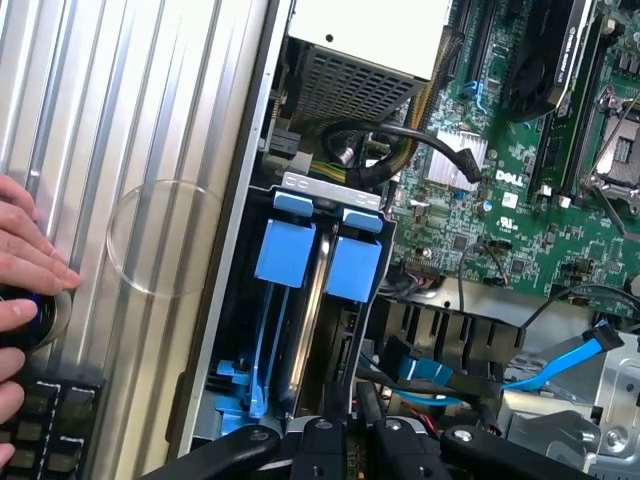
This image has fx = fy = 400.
How far is the table at <129, 99> located from point <591, 186>? [cm] Answer: 39.1
Estimate how far from the lens the disk at <285, 249> is. [cm] Answer: 16.8
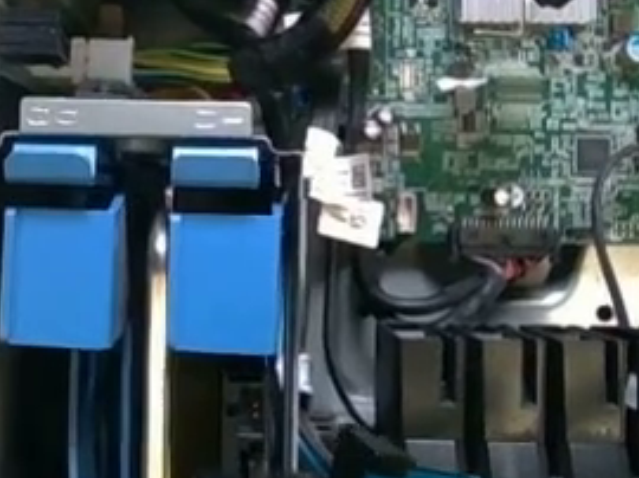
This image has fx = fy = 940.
How far is the disk at <226, 263> located from point <190, 412>? [cm] Answer: 3.1
Estimate how far from the lens the disk at <226, 263> is. [cm] Answer: 17.6
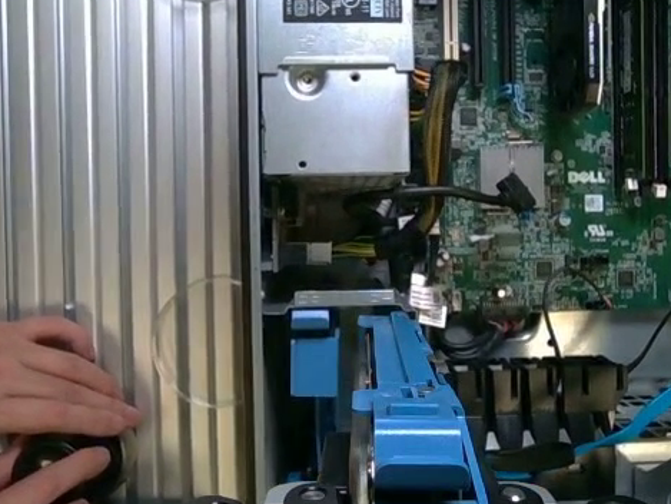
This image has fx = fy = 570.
How far is point <341, 146> located from the ribbed panel at <102, 102>? [cm] Answer: 24.9
Estimate how far from the lens the ribbed panel at <102, 102> is. [cm] Answer: 40.9
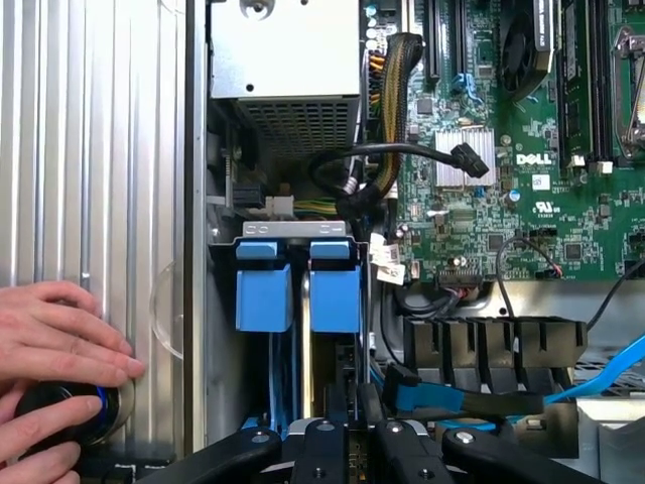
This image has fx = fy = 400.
How far is the black knob at <58, 393> located from the ribbed case panel at <101, 150>? [cm] Answer: 19.9
Estimate how far from the lens the black knob at <58, 393> is. [cm] Answer: 28.2
